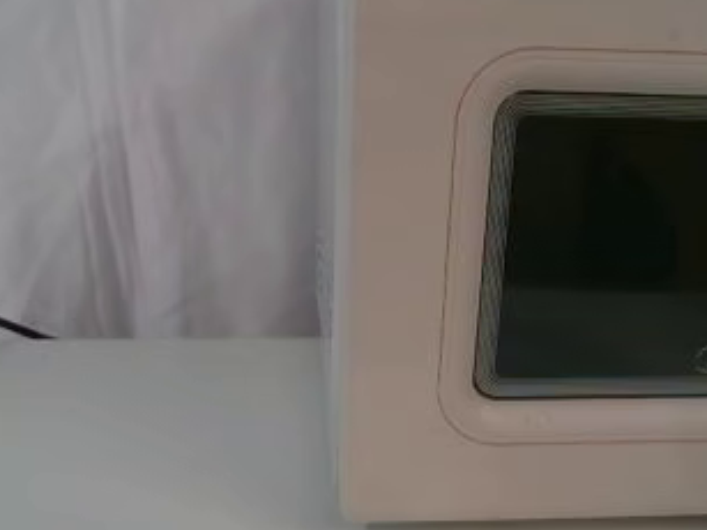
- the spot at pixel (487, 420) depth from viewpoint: 15 inches
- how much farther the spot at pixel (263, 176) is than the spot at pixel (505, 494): 11 inches
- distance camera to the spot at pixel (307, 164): 26 inches
